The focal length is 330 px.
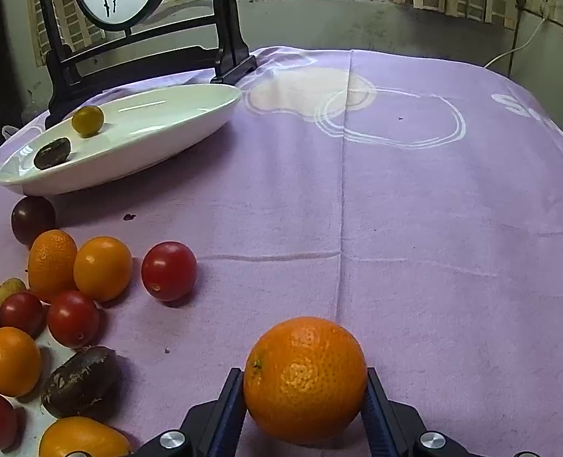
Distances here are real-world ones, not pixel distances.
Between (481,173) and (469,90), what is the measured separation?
0.693 ft

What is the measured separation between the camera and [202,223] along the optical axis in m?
0.21

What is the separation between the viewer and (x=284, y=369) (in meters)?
0.09

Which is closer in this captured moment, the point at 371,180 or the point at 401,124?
the point at 371,180

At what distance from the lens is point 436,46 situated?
84.7 centimetres

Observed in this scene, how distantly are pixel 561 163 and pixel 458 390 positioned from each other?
0.27m

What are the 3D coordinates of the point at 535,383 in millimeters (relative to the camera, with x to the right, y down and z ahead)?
(112, 62, 103)

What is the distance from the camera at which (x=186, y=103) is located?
1.180 feet

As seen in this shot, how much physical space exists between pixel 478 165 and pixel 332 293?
170 millimetres

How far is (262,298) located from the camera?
162mm

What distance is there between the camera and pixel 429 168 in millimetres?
229

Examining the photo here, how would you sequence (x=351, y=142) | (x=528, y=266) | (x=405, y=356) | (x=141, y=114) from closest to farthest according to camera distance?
(x=405, y=356), (x=528, y=266), (x=351, y=142), (x=141, y=114)

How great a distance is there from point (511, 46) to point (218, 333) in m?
1.12

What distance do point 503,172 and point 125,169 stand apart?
283mm

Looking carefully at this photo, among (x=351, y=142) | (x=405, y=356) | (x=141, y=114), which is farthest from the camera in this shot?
(x=141, y=114)

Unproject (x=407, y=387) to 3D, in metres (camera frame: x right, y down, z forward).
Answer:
(0.051, 0.062, 0.116)

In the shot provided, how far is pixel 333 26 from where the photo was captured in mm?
899

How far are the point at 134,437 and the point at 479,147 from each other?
1.040 ft

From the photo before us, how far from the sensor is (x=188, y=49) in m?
0.44

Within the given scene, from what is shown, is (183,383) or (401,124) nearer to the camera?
(183,383)

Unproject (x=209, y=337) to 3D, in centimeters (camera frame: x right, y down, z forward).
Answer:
(-3.4, 5.0, 14.7)

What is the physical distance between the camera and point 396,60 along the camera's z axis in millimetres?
451

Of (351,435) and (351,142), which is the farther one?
(351,142)
